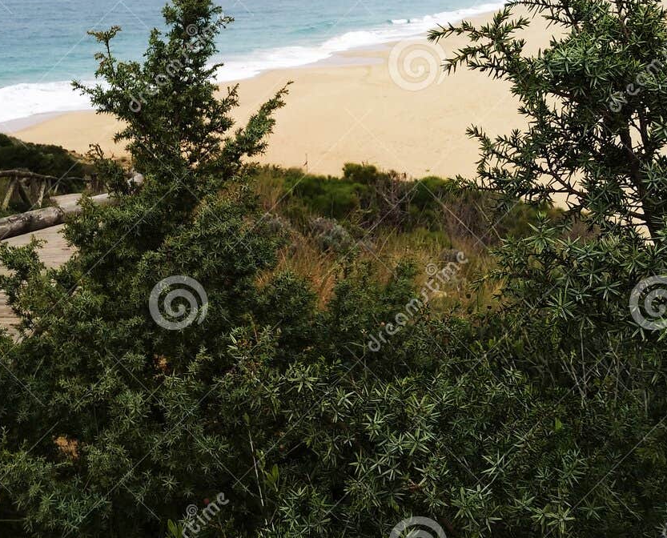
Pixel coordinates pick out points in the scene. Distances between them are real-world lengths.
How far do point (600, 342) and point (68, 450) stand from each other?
200cm

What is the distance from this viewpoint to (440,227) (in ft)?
27.8

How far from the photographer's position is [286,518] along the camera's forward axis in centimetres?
218

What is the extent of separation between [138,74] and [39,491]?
5.31ft

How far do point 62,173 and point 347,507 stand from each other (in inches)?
549

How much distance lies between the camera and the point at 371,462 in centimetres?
219

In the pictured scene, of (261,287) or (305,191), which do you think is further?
(305,191)

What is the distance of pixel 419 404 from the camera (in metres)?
2.19

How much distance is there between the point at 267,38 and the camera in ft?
144

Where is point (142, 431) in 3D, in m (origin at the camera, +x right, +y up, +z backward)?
(-0.65, -0.54, -2.51)

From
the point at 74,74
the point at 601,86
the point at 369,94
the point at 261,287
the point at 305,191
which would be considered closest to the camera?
the point at 601,86

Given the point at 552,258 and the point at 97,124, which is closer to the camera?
the point at 552,258

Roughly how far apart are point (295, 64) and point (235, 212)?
29.0 metres

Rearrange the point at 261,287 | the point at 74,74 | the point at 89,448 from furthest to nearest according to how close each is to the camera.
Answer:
the point at 74,74 > the point at 261,287 > the point at 89,448

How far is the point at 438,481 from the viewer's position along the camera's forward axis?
210 centimetres

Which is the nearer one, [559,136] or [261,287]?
[559,136]

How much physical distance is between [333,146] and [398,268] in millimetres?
13279

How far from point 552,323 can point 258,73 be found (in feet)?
86.9

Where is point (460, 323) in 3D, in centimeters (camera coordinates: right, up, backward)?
(46, -19, -275)

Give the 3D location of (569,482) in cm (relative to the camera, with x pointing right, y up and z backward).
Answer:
(62, -56, -202)

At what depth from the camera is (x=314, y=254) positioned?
6092mm

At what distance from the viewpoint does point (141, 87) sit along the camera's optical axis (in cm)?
288

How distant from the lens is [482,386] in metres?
2.32
